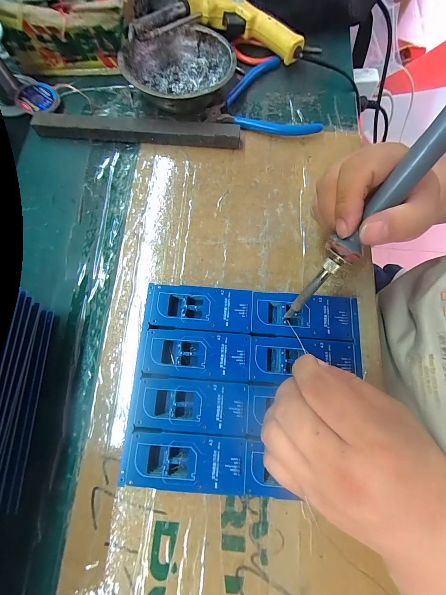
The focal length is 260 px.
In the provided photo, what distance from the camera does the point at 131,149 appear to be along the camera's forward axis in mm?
307

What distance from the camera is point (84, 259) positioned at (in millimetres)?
270

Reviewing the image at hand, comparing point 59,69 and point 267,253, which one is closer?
point 267,253

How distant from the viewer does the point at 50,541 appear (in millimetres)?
206

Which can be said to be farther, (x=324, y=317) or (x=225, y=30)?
(x=225, y=30)

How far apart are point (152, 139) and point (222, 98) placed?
0.326 feet

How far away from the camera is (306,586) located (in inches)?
7.68

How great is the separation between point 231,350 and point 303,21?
0.437m

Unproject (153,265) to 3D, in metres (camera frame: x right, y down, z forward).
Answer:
(-0.070, -0.033, 0.265)

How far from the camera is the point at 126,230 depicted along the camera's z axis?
276mm

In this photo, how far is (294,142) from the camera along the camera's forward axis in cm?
31.0

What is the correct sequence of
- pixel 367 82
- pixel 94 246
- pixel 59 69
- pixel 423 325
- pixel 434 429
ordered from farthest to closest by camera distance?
pixel 367 82
pixel 59 69
pixel 94 246
pixel 423 325
pixel 434 429

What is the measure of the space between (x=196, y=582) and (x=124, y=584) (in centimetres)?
5.4

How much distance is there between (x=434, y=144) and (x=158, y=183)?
0.242m

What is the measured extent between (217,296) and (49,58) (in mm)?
359

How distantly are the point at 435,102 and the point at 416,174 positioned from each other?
2.442ft

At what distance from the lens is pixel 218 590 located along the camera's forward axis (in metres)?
0.197

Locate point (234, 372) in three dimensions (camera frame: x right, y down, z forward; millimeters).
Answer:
(10, 64, 222)

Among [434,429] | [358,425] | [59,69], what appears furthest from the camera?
[59,69]

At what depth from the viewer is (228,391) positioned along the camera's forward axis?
0.217 m

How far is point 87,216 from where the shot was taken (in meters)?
0.283

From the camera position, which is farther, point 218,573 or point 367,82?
point 367,82

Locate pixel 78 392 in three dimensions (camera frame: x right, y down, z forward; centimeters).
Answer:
(-13.1, 8.6, 23.6)
